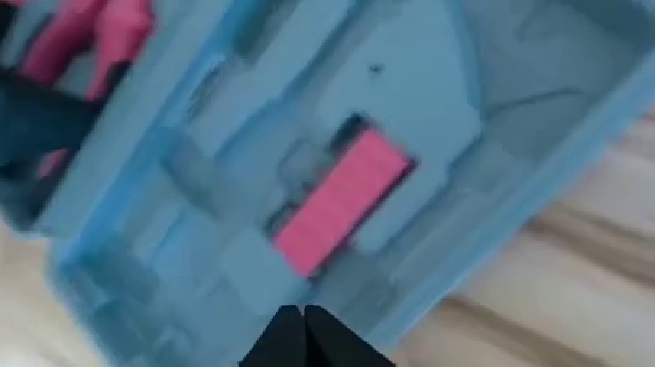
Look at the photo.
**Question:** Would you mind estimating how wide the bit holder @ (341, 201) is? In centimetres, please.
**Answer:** 2.0 centimetres.

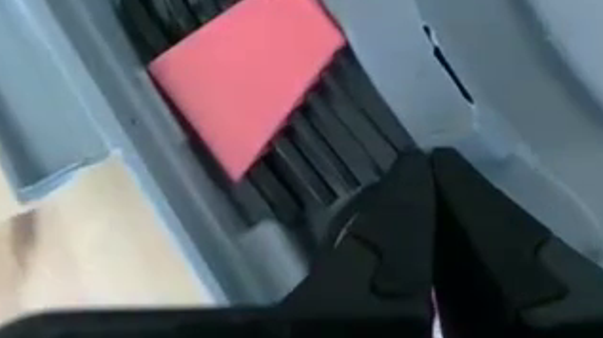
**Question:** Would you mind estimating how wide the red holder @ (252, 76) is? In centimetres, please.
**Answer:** 2.3 centimetres.

